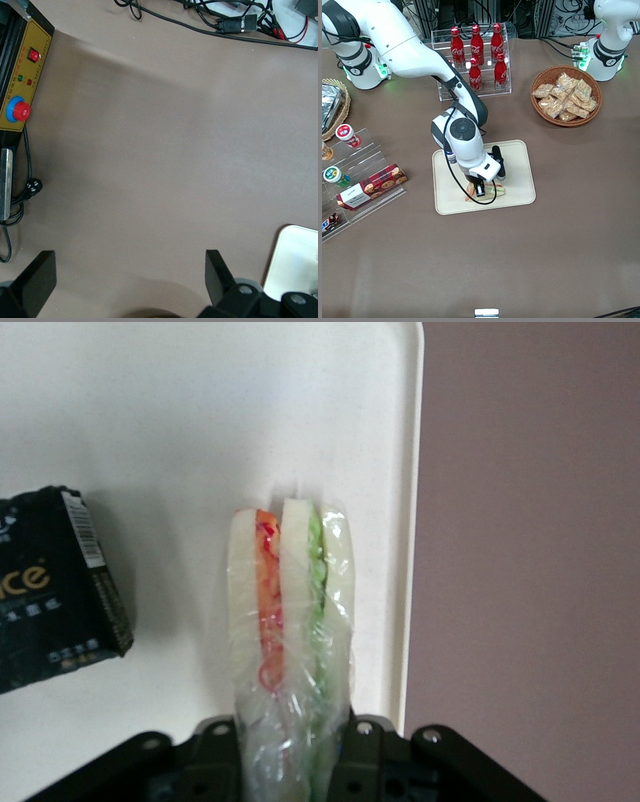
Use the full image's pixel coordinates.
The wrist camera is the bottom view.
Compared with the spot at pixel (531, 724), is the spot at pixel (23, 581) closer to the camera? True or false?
true
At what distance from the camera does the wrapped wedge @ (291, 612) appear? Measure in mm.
137 mm or so.
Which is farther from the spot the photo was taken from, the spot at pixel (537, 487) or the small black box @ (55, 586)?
The spot at pixel (537, 487) lies farther out.
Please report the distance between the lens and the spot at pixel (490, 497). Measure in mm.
About 224 mm.
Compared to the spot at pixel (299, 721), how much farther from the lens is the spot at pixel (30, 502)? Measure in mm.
The spot at pixel (30, 502) is 32 mm farther back.
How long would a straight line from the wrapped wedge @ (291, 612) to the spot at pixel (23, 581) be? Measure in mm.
~105 mm
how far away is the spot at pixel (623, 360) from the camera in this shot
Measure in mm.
238 mm, roughly.
